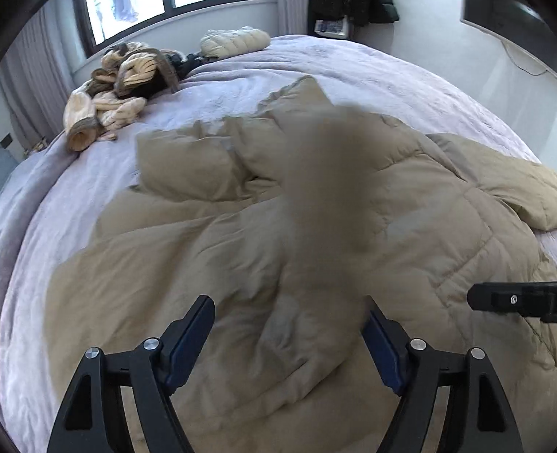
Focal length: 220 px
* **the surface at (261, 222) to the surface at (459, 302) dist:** 0.16m.
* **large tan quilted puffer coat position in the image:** (409, 223)
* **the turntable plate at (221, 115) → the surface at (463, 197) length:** Not found.
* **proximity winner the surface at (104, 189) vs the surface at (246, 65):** The surface at (104, 189).
